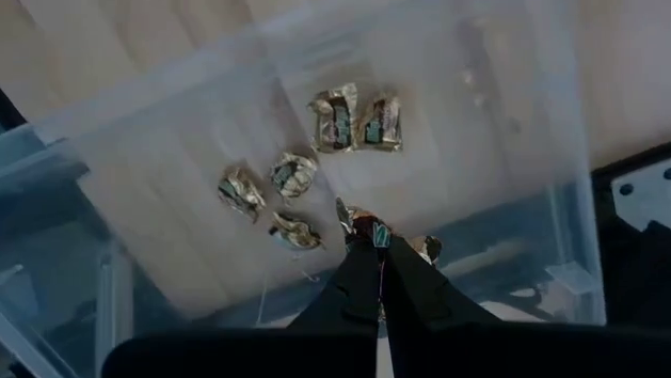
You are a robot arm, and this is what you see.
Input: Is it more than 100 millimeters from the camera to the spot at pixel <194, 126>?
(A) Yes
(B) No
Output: (A)
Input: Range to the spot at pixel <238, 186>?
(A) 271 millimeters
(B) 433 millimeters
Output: (A)
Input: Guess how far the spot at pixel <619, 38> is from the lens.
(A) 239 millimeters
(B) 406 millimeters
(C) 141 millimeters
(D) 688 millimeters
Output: (A)
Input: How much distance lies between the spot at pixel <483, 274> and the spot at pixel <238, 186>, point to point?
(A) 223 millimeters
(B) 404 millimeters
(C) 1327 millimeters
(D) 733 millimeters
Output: (A)
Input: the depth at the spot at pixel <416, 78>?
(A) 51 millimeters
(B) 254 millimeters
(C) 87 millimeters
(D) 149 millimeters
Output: (B)
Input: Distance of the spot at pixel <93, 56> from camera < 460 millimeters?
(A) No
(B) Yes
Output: (B)
